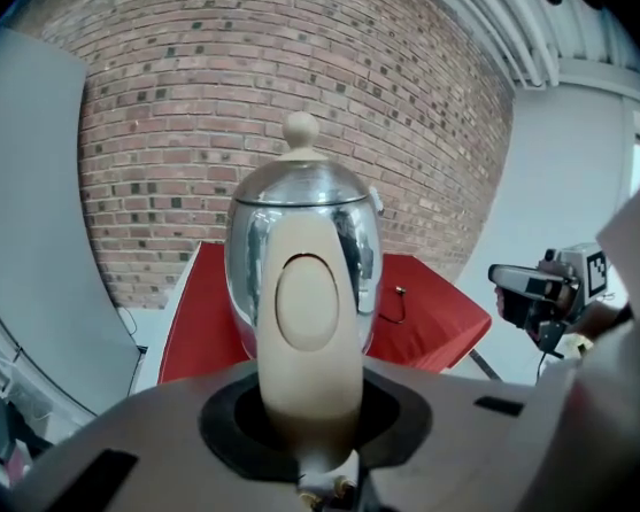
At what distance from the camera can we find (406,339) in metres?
0.407

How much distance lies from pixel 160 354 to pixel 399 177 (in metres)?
1.084

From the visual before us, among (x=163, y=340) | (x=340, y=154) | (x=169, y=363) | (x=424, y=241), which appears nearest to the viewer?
(x=169, y=363)

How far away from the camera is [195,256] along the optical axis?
0.531m

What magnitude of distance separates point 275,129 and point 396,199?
26.35 inches

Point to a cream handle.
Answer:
(310, 316)

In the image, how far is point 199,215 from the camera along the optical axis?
584 millimetres

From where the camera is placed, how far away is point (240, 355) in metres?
0.280

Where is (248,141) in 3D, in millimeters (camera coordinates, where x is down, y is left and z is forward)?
(-417, 250, 535)

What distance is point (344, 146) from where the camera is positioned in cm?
65.5

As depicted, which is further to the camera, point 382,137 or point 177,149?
point 382,137

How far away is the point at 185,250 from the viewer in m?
0.619

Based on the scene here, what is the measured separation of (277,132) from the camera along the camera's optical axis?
0.552 m

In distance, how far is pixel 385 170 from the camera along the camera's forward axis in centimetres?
76.6

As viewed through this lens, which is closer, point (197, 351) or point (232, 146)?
point (197, 351)

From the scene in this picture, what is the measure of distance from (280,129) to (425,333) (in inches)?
32.80

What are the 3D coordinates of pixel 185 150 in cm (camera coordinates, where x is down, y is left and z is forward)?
(-38.3, 46.9, 46.5)

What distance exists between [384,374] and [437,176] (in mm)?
1177
